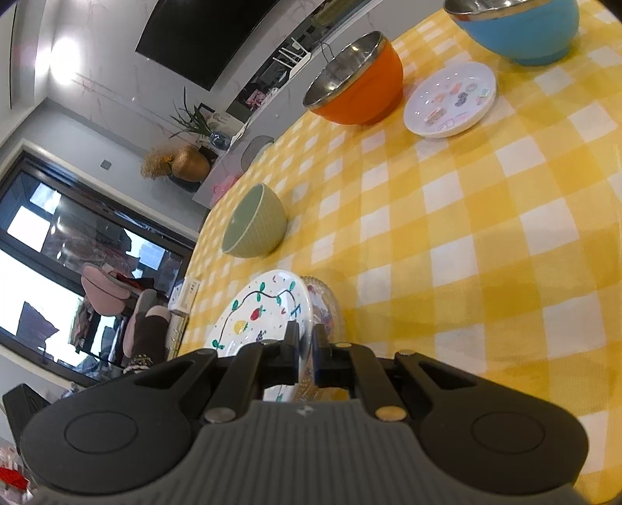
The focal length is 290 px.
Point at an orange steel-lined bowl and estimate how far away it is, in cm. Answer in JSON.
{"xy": [357, 78], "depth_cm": 22.3}
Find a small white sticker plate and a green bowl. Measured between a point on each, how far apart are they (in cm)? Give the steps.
Small white sticker plate: at (451, 101), depth: about 19.9 cm
Green bowl: at (255, 223), depth: about 30.0 cm
Offset across the image: about 20.1 cm
Depth offset = 30.0 - 19.9 = 10.1 cm
Total distance = sqrt(offset across the image^2 + depth offset^2) = sqrt(20.1^2 + 10.1^2) = 22.5 cm
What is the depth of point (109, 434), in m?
0.041
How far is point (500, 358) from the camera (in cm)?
11.0
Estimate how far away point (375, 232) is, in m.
0.220
